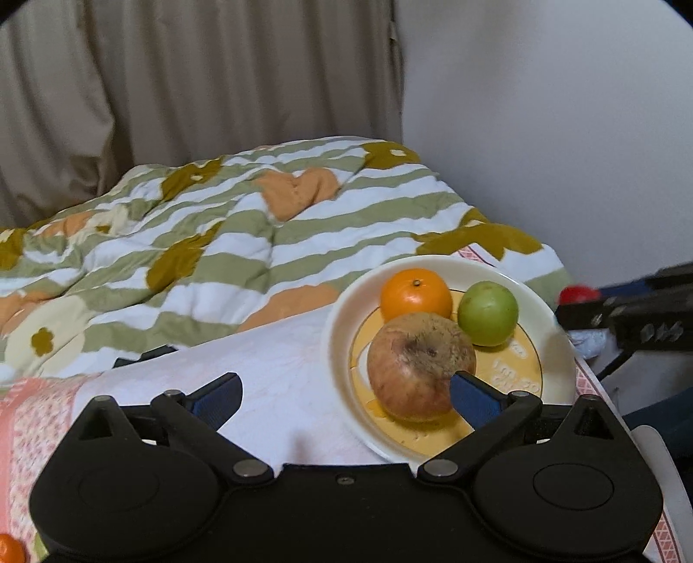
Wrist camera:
Input: How far apart are pixel <331, 438> and pixel <113, 266> in real space, point to point?
Output: 70.0cm
Input: What depth would a depth sensor at the camera report for pixel <113, 266>?
Output: 62.0cm
Input: Range to pixel <532, 241>?
Output: 48.8cm
Input: I need to know: is pixel <165, 216> nearer the camera than pixel <304, 166> is?
Output: yes
